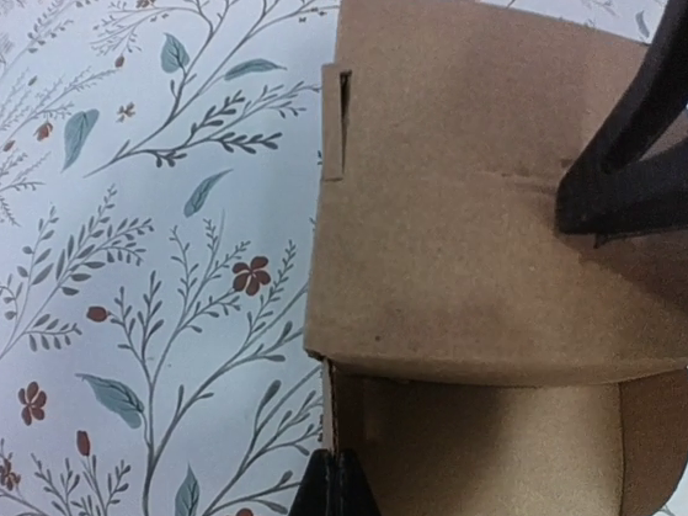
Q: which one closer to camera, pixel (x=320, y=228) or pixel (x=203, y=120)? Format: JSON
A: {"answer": "pixel (x=320, y=228)"}
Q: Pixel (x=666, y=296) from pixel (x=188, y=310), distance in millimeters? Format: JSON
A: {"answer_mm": 142}
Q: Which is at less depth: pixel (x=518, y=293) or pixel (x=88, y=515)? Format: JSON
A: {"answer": "pixel (x=518, y=293)"}
